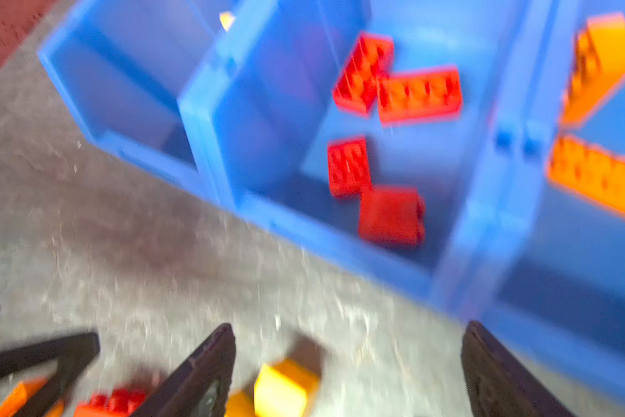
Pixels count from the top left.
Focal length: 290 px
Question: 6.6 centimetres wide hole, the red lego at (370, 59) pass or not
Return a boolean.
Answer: true

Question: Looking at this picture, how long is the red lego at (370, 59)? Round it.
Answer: about 7 centimetres

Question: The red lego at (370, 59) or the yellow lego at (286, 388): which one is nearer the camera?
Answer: the yellow lego

